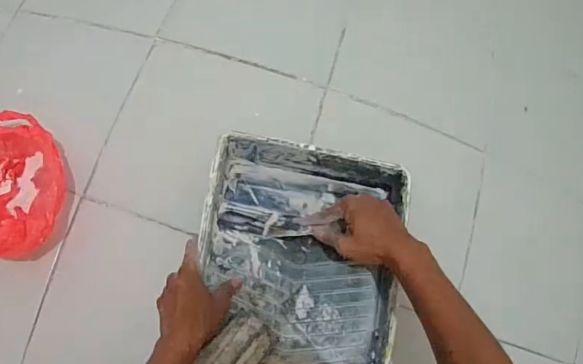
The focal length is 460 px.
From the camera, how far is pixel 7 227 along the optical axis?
1.744ft

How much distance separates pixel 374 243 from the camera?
53.6cm

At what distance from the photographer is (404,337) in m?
0.65

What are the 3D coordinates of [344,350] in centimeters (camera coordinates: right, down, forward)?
(7.8, 22.6, 59.0)

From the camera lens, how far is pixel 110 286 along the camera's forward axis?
0.61 m

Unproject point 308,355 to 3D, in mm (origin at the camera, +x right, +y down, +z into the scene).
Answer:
(27, 230, 578)

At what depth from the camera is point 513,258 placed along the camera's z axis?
0.72 m

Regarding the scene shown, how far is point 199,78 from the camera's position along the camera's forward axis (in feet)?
2.37

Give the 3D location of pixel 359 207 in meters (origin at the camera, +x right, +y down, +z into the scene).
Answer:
(0.084, 0.031, 0.560)

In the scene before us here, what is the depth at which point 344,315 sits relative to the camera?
608mm

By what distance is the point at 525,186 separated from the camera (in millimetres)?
758

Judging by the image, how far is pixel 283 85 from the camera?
0.74 metres
